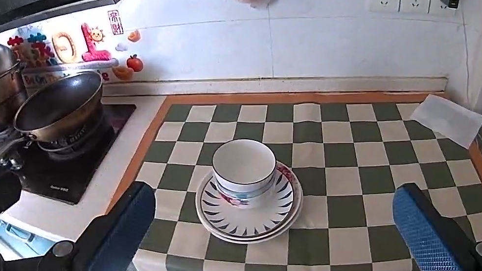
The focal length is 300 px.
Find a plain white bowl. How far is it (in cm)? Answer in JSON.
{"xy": [243, 164], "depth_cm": 52.3}
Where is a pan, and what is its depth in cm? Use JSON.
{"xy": [64, 104], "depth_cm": 80.2}
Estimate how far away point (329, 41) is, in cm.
81.3
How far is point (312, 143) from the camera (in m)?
0.715
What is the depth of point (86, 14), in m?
0.808
